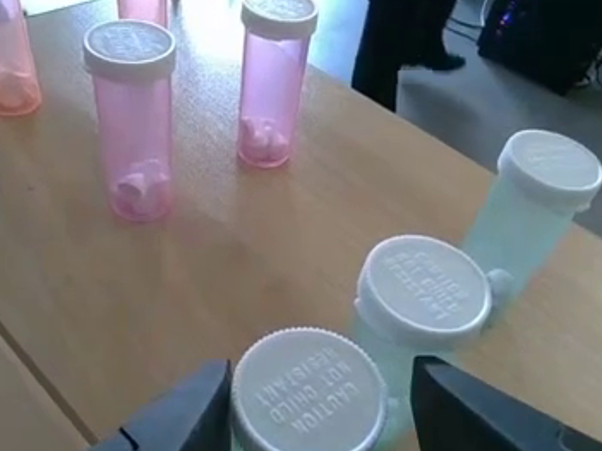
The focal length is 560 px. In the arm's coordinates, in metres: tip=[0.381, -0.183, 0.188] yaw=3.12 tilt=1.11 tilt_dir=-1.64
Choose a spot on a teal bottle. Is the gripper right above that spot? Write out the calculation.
Teal bottle: pixel (302, 424)
Where the gripper would land: (332, 378)
Error right in the image ~ -0.009 m
Error up in the image ~ -0.017 m
Image right, in the arm's axes = (cos(yaw), sin(yaw)) = (cos(3.12), sin(3.12)) = (-1.000, 0.022)
Image up, in the arm's axes = (-sin(yaw), cos(yaw)) = (-0.022, -1.000)
Move = error right * image right + error up * image up = -0.009 * (-1.000, 0.022) + (-0.017) * (-0.022, -1.000) = (0.009, 0.017) m
Goal = tip + move = (0.381, -0.183) + (0.009, 0.017) = (0.390, -0.166) m
Distance to move = sqrt(0.009**2 + 0.017**2) = 0.019 m
Lined up (within 0.02 m)? 0.019 < 0.02, so yes
